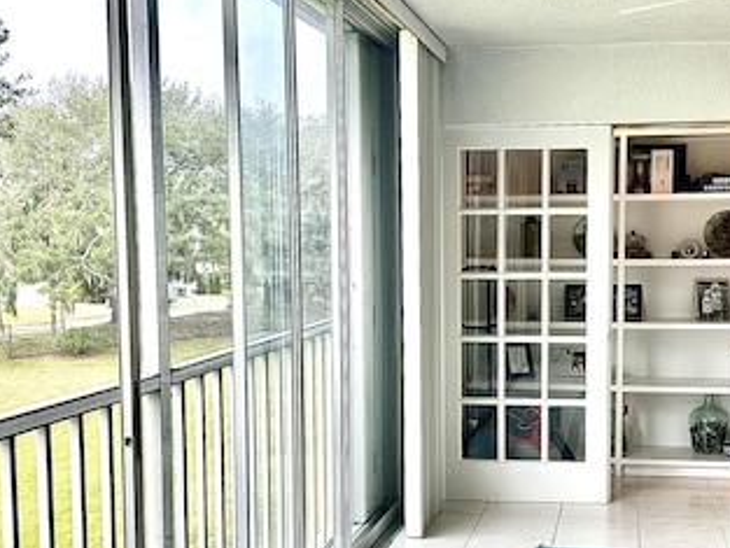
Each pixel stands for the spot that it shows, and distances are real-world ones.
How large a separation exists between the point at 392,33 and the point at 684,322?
2282 millimetres

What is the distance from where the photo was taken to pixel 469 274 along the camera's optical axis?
5.02 metres

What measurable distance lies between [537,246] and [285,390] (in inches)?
71.2

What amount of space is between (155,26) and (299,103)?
0.99 metres

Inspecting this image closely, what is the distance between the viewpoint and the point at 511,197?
4.96 metres

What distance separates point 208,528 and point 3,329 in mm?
981

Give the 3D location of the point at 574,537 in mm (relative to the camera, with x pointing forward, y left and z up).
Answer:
(4338, -978, -1233)

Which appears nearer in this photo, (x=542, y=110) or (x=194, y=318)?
(x=194, y=318)

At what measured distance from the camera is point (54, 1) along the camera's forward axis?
2.55 metres

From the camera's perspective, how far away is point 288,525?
11.0 ft

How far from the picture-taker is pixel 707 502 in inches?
192

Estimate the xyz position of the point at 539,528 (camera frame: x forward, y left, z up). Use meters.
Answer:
(4.50, -0.84, -1.23)

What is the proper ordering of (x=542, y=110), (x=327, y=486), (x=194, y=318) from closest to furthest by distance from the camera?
1. (x=194, y=318)
2. (x=327, y=486)
3. (x=542, y=110)

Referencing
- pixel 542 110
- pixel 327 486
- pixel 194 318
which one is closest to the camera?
pixel 194 318

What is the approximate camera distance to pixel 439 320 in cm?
495

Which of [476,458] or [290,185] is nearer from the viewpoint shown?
[290,185]

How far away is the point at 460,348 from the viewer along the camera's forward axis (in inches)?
198

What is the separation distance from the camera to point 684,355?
5524 millimetres

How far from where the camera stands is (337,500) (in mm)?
3737

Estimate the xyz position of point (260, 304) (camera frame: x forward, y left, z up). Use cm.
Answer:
(291, 30, -9)

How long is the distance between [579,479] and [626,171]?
1763 mm

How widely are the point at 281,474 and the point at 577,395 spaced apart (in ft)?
6.64

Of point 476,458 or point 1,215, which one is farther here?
point 476,458
